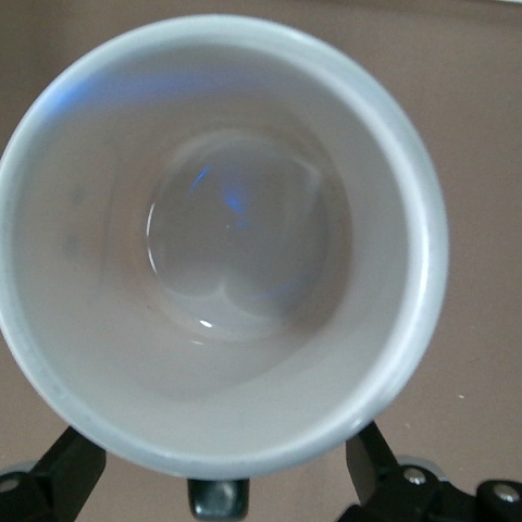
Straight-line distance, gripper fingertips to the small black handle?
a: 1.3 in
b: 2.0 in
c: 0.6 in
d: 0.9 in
b: 2.0 in
